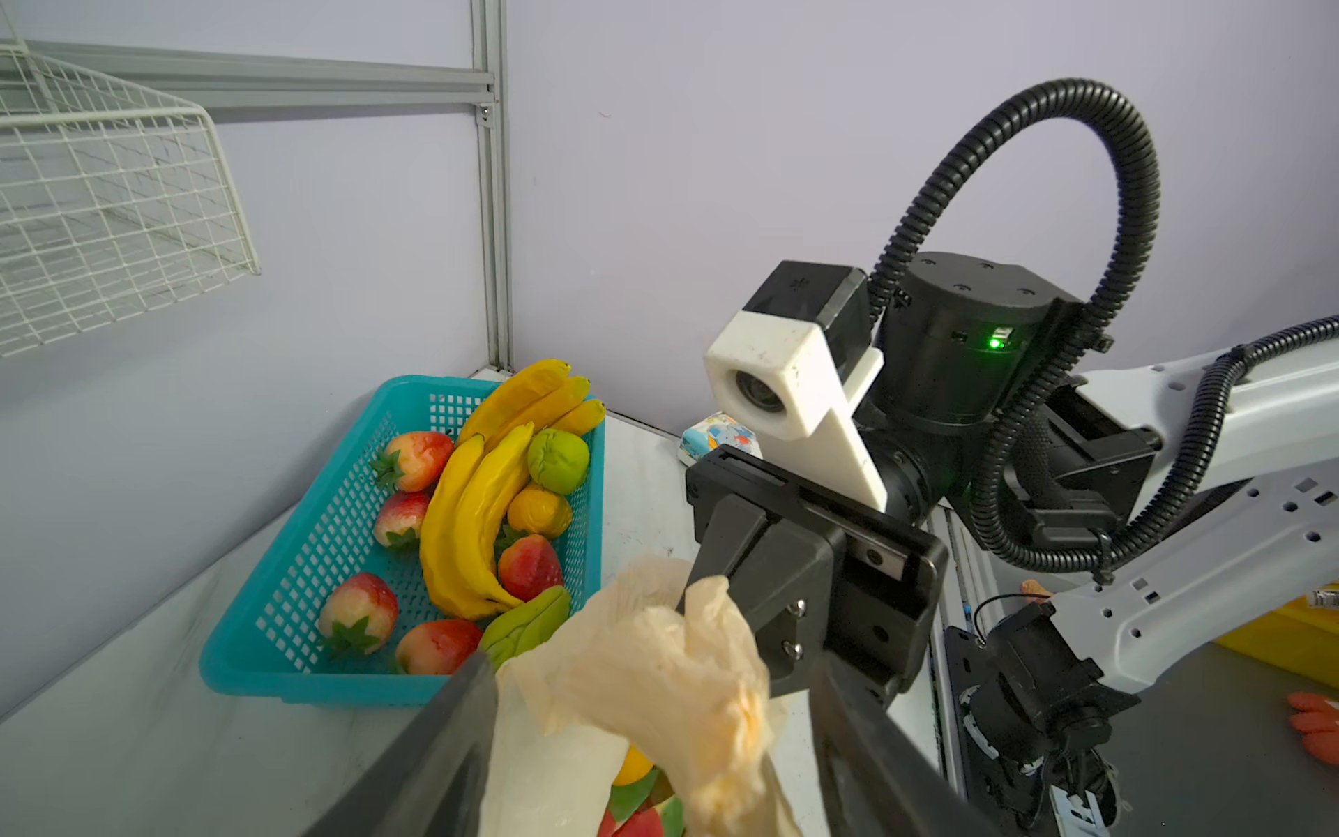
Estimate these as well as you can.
**Question:** The green round fruit near 559,462 — how wide is it in reality? Tell me briefly.
**Answer:** Just about 0.067 metres.

**Question:** Quick one: the teal basket near 305,566 or the green round fruit near 559,462, which is farther out from the camera? Tell me briefly.
**Answer:** Looks like the green round fruit.

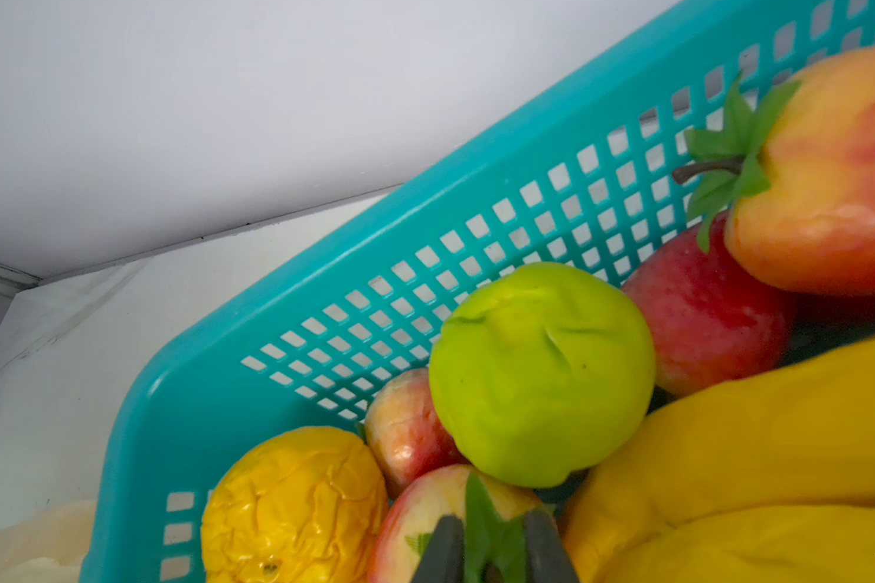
**Question:** The green pear near 541,374 — how wide is it in reality? Tell me briefly.
**Answer:** Just about 0.070 metres.

